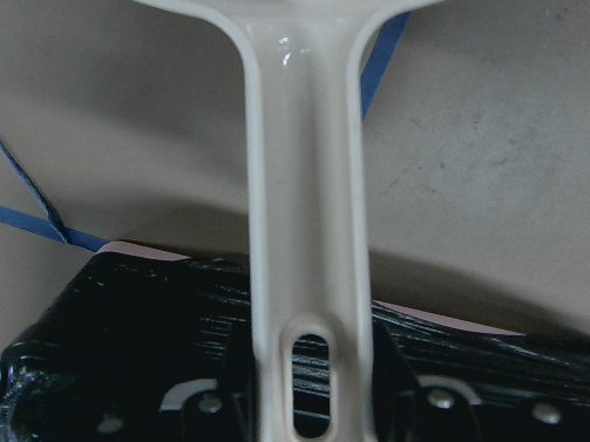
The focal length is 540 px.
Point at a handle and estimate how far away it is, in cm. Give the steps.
Location: (310, 247)
Edges: (250, 233), (364, 228)
Size in the image = √((364 - 250)² + (233 - 228)²) = 114 px
Physical size ≈ 3.0 cm
Depth = focal length × physical size / size in the image = 540 × 3.0 / 114 = 14.2 cm
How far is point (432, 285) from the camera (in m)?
0.303
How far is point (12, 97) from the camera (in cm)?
27.0
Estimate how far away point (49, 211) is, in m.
0.288
